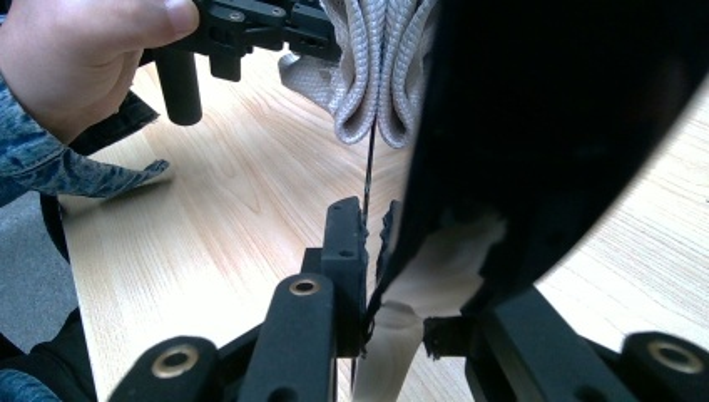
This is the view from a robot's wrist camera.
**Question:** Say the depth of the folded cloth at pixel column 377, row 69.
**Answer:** The folded cloth at pixel column 377, row 69 lies at roughly 17.3 centimetres from the camera.

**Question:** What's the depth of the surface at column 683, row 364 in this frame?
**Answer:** The camera's distance to the surface at column 683, row 364 comes out to 5.3 centimetres.

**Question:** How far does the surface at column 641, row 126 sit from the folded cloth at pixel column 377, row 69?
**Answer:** As the crow flies, the folded cloth at pixel column 377, row 69 to the surface at column 641, row 126 is 15.0 centimetres.

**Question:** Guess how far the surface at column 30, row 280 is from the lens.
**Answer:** Seen from the camera, the surface at column 30, row 280 lies at a depth of 108.1 centimetres.

